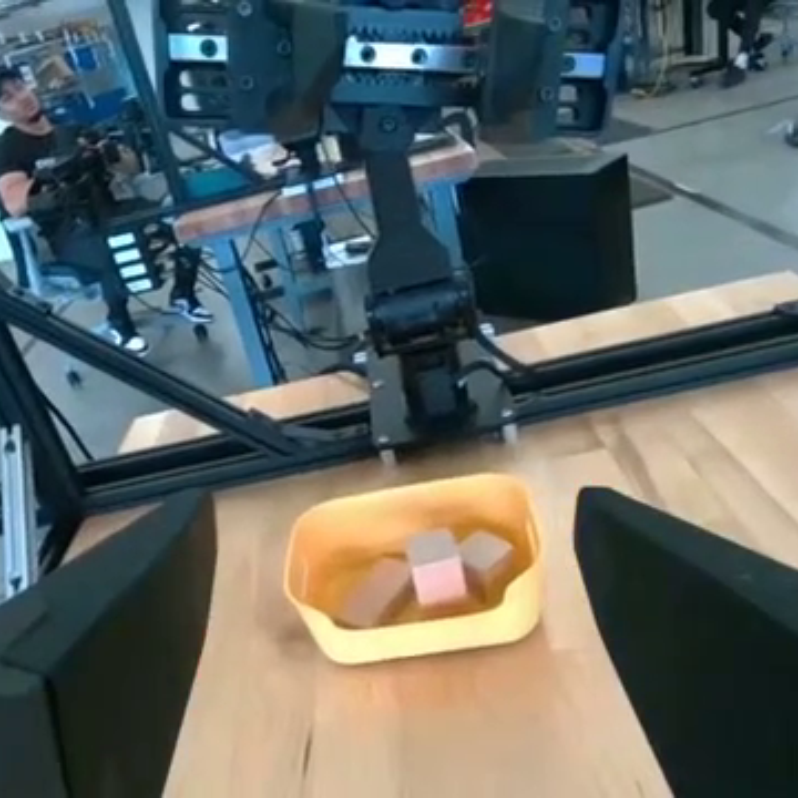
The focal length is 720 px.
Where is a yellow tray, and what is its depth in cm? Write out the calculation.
Pixel: (351, 530)
Edges: (401, 487), (424, 652)
Size in the image = sqrt((424 - 401)^2 + (652 - 487)^2) = 167 px
Real size ≈ 10.9 cm
Depth = focal length * real size / size in the image = 720 * 10.9 / 167 = 47.0 cm
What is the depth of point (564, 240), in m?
2.43
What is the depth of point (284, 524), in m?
0.58
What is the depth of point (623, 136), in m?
4.93
